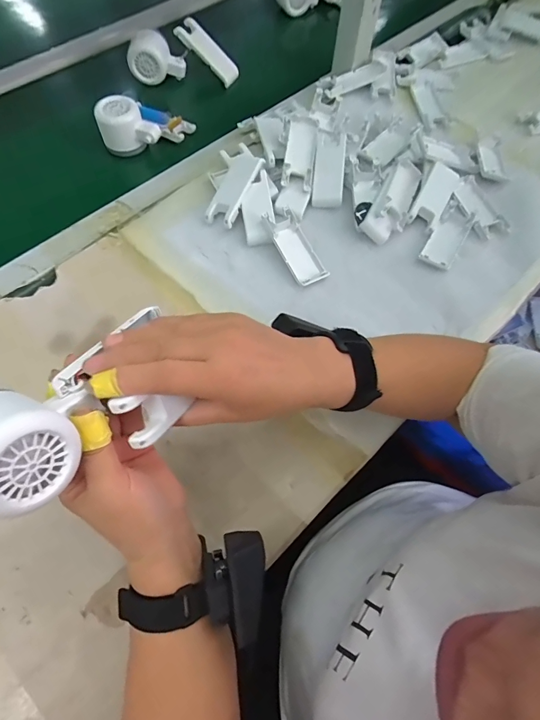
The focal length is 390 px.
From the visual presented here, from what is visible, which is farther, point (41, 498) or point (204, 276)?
point (204, 276)

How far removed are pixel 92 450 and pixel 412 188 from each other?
1.560ft

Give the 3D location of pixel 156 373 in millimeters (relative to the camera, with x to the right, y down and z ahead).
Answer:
(-68, 8, 232)

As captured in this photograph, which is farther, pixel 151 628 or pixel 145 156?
pixel 145 156

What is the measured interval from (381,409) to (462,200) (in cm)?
32.3

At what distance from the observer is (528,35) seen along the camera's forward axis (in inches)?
22.75

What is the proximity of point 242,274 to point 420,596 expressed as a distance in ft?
1.186

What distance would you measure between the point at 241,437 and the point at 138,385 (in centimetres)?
17.7

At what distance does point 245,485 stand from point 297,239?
29.1 cm

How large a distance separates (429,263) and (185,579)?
1.371 feet

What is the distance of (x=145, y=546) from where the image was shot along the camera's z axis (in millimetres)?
255

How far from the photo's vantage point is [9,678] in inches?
12.05

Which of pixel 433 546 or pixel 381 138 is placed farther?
pixel 381 138

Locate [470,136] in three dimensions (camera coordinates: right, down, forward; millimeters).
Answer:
(273, -304, 530)

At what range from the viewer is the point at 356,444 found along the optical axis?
38.7cm

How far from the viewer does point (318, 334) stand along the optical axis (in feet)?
1.005

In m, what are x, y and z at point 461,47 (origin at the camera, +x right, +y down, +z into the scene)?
(0.296, -0.483, 0.604)

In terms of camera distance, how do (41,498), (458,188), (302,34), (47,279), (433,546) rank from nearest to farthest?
(41,498) → (433,546) → (47,279) → (458,188) → (302,34)

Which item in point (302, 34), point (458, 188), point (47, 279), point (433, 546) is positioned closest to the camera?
point (433, 546)

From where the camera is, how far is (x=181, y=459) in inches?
14.97

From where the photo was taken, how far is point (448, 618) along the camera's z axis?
0.237 metres

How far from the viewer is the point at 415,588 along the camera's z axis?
26.9cm

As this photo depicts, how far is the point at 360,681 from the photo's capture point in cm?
25.0
